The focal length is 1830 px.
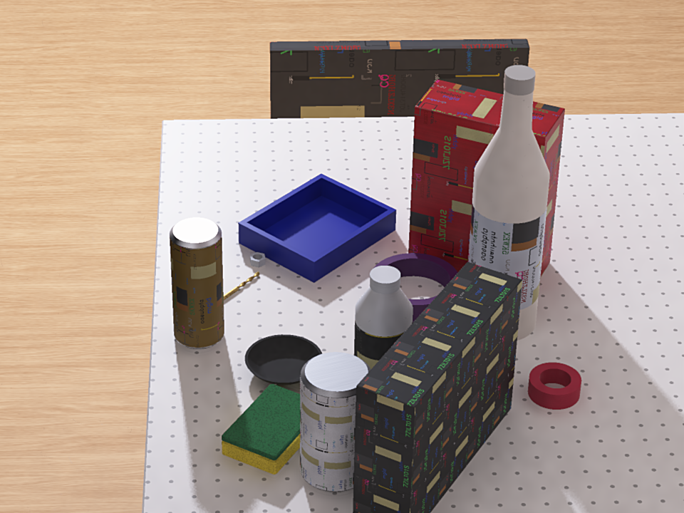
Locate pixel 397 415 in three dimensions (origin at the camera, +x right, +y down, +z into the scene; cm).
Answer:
(4.8, 13.8, 159.9)

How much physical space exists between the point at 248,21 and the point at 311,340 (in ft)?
8.080

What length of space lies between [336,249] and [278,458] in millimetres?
343

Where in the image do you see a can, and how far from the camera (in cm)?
[197,283], 185.2 cm

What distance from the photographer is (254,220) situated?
2.060 meters

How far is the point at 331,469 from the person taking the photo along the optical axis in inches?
67.17

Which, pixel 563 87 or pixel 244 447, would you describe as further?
pixel 563 87

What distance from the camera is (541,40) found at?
423.7cm

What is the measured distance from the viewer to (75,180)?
3.714m

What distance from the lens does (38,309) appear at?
3.354 metres

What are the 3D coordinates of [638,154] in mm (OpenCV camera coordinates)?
(361, -124, 2235)

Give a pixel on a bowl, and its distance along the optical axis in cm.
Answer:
(280, 358), 188.8 cm

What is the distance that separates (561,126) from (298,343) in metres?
0.359

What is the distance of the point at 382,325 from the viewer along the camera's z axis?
1788 mm

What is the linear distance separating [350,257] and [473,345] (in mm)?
394

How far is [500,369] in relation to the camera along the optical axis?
1.764m

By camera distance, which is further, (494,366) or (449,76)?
(449,76)

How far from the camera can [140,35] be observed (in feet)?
13.864

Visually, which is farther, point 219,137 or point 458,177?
point 219,137
